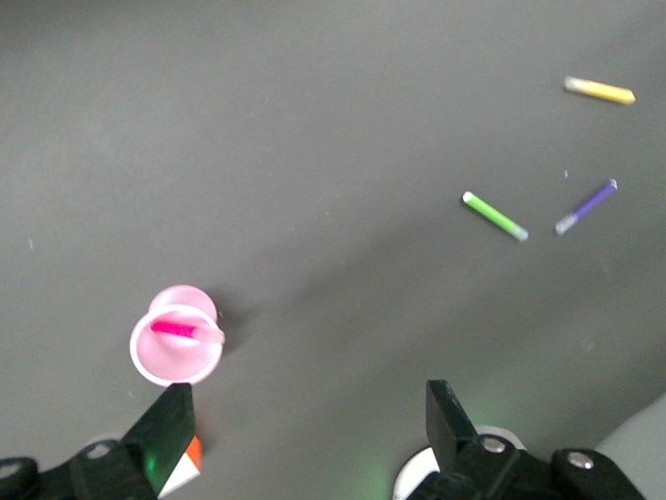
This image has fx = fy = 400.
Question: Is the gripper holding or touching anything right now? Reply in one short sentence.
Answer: No, the gripper's jaws are open and there is nothing between them.

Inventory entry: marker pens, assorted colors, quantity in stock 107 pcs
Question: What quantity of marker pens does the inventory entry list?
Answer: 107 pcs

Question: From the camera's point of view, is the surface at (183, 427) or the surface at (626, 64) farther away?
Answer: It would be the surface at (626, 64).

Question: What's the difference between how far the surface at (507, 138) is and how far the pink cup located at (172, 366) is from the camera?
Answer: Approximately 14.7 cm.

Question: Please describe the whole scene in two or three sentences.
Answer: A plain grey surface is seen from above, with a pink cup at the left holding a pink stick-like item. Three more slim sticks, yellow, green and purple, lie loose toward the upper right. Black gripper parts show along the bottom edge, with an orange and white object partly hidden near the left one.

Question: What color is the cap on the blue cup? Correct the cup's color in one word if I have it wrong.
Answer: Pink

